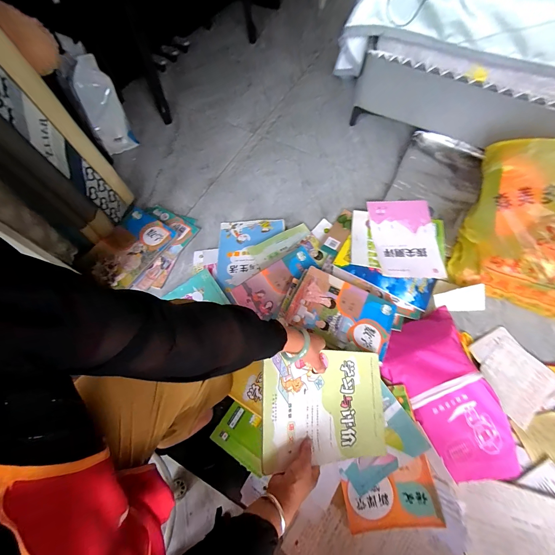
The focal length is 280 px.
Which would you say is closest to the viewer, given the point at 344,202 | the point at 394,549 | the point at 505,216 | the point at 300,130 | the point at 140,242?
the point at 394,549

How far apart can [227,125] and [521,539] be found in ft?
4.806

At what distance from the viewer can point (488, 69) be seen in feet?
2.510

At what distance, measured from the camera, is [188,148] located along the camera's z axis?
1.104 m

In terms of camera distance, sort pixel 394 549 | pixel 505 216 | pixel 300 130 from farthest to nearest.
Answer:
pixel 300 130, pixel 505 216, pixel 394 549

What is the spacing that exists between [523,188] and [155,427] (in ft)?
3.125

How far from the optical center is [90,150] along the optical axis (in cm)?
73.8

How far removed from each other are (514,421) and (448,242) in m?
0.496

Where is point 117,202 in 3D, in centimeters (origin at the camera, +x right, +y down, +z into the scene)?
(-48.7, -22.7, 85.1)

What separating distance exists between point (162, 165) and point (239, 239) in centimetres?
47.4

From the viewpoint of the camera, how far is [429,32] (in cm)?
74.2

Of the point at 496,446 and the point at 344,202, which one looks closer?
the point at 496,446

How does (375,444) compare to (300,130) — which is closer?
(375,444)

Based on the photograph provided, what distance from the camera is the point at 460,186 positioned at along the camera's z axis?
95.6 centimetres

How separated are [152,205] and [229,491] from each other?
2.879 ft

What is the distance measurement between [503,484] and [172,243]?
3.385 ft

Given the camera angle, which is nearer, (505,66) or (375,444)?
(375,444)

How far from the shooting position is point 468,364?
0.638m

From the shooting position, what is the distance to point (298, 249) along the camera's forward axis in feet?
2.734

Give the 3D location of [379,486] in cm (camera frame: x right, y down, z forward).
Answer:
(21.5, 44.3, 59.2)

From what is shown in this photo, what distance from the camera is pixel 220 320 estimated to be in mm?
359

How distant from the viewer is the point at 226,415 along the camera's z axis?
2.145 feet

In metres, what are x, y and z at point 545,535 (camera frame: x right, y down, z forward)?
(0.539, 0.521, 0.564)
